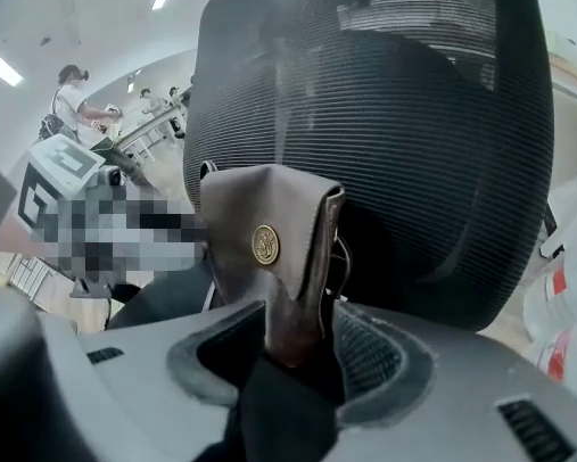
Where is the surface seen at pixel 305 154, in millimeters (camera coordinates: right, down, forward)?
(15, -70, 146)

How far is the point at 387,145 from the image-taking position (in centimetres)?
10.5

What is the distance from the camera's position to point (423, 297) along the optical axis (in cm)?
12.8

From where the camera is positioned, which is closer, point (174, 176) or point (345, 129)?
point (345, 129)

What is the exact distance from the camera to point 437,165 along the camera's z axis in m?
0.09

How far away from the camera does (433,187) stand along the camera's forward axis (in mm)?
95

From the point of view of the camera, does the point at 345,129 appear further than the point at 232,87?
No

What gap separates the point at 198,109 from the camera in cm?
21.9

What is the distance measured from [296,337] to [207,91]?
34.1cm

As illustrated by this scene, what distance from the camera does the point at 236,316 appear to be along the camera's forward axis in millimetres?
76

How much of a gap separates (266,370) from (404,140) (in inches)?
10.83

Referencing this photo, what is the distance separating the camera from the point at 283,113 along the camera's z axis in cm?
14.7

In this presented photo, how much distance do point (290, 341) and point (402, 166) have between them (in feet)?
0.60

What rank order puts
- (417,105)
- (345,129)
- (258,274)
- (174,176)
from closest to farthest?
(417,105) → (345,129) → (258,274) → (174,176)

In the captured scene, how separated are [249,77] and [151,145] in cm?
536.5

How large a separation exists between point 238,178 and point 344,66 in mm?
136

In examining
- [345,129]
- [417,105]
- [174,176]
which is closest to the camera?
[417,105]

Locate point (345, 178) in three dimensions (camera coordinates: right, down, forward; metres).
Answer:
(0.047, -0.043, 0.132)

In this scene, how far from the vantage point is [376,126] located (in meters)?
0.10

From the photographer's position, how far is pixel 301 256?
0.433 feet

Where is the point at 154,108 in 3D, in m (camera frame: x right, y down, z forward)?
(-3.741, -3.251, 3.377)

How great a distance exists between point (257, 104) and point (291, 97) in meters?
0.05
